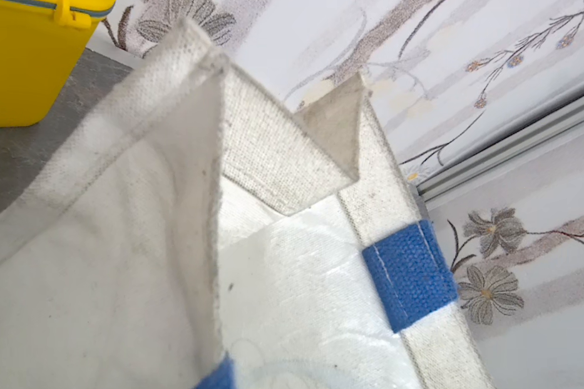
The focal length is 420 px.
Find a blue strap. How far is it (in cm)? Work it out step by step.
Position in the image: (408, 267)
Edge pixels: (377, 290), (444, 260)
Span in pixels = sqrt((444 - 377)^2 + (290 - 260)^2) = 73 px
True span: about 3.5 cm
Depth = focal length * true span / span in pixels = 420 * 3.5 / 73 = 20.1 cm
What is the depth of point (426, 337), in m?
0.208
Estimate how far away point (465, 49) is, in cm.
57.1
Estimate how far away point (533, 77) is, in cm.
63.5
